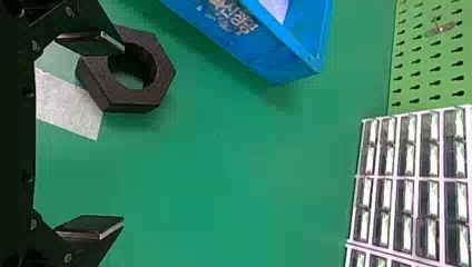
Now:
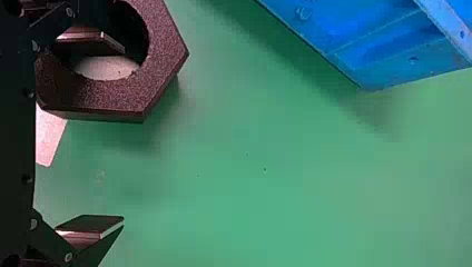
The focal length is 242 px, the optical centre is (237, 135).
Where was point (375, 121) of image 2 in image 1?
[279, 105]
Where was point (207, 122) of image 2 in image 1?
[181, 110]
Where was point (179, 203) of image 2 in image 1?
[169, 158]
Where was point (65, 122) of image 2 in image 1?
[102, 114]
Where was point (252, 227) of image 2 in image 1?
[212, 171]
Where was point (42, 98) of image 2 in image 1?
[110, 99]
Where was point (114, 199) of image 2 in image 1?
[133, 157]
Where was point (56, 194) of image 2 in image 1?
[100, 155]
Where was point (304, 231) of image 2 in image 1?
[242, 173]
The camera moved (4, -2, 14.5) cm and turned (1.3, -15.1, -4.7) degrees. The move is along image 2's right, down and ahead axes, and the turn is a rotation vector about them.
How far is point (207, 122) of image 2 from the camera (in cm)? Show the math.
In image 1: (181, 110)
Lens distortion: small
With the camera's turn undone = (181, 110) rotated by (-1.3, 15.1, 4.7) degrees = (248, 114)
Parallax in x = 248 − 207 = 41 px
Pixels from centre = 248 − 237 = 11 px
Depth = (focal length × move right − pixels from centre × move ahead) ÷ parallax = (242 × 4 − 11 × 14.5) ÷ 41 = (968 − 159.5) ÷ 41 = 808.5 ÷ 41 = 19.7 cm
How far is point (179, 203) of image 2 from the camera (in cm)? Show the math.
In image 1: (169, 158)
Lens distortion: small
With the camera's turn undone = (169, 158) rotated by (-1.3, 15.1, 4.7) degrees = (233, 160)
Parallax in x = 233 − 179 = 54 px
Pixels from centre = 233 − 237 = -4 px
Depth = (focal length × move right − pixels from centre × move ahead) ÷ parallax = (242 × 4 − (-4) × 14.5) ÷ 54 = (968 − (-58)) ÷ 54 = 1026 ÷ 54 = 19.0 cm
